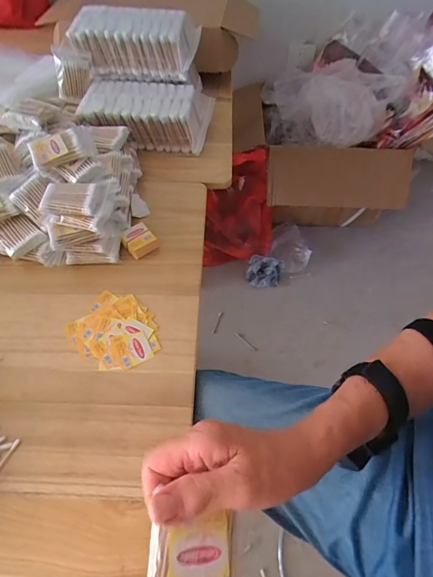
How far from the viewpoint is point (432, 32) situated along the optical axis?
3.059 feet

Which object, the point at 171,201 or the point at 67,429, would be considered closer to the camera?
the point at 67,429

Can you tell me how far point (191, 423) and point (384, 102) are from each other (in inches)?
35.73

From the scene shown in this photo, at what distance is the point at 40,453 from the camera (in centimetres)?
39.5

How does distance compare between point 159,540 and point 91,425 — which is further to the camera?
point 91,425

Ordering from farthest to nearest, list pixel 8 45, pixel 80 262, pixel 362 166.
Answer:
pixel 362 166 > pixel 8 45 > pixel 80 262

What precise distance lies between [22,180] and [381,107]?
85.0cm

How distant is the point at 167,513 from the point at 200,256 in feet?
1.214

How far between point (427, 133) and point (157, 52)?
0.730m

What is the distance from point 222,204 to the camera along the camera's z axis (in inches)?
43.13

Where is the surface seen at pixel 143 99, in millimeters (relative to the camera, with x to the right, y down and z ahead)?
(-130, -337, 648)

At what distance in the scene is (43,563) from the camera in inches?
13.40

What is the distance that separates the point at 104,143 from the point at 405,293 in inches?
36.88

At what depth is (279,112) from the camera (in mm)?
1136

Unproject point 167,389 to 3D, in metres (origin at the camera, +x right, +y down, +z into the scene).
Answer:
(-0.059, 0.121, 0.434)

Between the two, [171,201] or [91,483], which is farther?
[171,201]

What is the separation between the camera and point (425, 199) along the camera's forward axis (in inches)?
50.58

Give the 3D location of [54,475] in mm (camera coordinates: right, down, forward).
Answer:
(-171, 197, 382)

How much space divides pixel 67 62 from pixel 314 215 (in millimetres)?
765

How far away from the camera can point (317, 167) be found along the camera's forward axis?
3.319ft

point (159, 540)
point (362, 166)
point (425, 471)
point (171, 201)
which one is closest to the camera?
point (159, 540)

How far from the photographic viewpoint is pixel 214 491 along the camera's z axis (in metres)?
0.227

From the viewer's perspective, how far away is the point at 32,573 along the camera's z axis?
33.7cm
